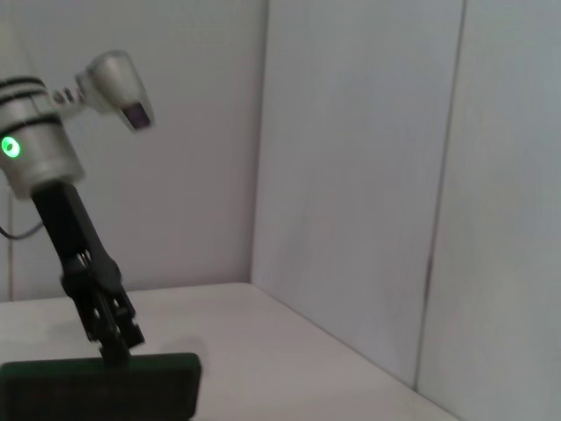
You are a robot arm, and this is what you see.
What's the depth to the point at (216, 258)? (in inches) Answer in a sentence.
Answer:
Along the camera's viewing axis, the point at (216, 258) is 37.6 inches out.
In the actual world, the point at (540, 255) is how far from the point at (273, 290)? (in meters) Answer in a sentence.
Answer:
Taking depth into account, the point at (540, 255) and the point at (273, 290) are 0.512 meters apart.
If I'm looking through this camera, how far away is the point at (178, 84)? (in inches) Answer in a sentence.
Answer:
The point at (178, 84) is at a depth of 33.2 inches.
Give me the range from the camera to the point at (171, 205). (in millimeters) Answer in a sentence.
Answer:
The point at (171, 205) has a depth from the camera of 886 millimeters.
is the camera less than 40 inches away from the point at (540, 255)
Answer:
yes
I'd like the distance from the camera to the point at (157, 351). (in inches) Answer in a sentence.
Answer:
Measured from the camera, the point at (157, 351) is 25.7 inches away.
